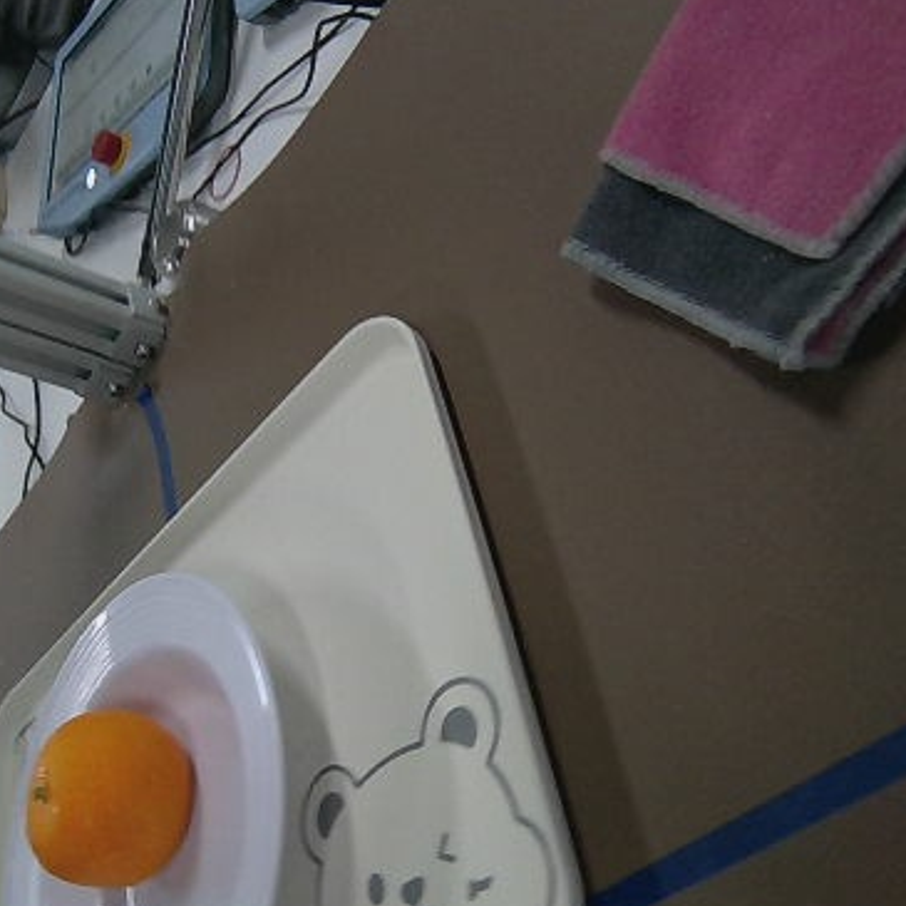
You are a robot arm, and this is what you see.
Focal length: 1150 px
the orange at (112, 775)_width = 3 in
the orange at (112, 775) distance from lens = 19 in
